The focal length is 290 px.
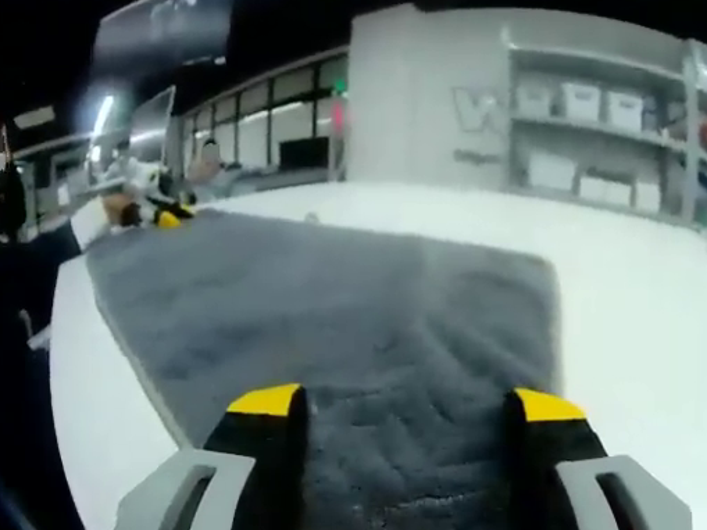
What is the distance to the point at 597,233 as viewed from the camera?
40.9 centimetres

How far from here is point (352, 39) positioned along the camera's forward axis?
2569 millimetres

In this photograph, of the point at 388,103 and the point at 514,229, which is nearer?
the point at 514,229

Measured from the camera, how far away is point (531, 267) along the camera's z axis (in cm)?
25.1

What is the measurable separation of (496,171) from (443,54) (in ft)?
4.296

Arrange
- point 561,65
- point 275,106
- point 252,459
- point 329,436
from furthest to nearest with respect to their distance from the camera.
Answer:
point 275,106, point 561,65, point 329,436, point 252,459

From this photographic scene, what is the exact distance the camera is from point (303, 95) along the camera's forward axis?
3.681 metres

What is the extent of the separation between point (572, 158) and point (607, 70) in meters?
0.904

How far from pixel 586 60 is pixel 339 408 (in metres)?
2.457

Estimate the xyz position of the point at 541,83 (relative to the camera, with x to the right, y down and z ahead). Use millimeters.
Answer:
(1569, -1605, 1826)

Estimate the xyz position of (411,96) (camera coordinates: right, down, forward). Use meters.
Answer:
(0.528, -1.683, 2.555)

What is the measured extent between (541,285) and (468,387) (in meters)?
0.147

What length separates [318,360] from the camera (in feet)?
0.474

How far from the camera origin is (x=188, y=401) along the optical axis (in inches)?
4.46

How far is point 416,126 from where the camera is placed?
263.8 centimetres

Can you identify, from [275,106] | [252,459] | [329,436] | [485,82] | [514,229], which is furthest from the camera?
[275,106]

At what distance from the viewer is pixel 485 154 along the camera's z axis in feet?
7.781

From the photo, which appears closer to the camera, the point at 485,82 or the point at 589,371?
the point at 589,371

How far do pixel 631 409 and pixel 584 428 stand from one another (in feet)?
0.224

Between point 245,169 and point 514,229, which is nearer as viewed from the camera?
point 514,229

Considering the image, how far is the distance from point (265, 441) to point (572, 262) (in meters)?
0.359

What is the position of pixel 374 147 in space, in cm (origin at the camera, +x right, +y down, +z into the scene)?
(18.9, -120.1, 285.7)

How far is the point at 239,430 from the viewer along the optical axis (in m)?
0.082
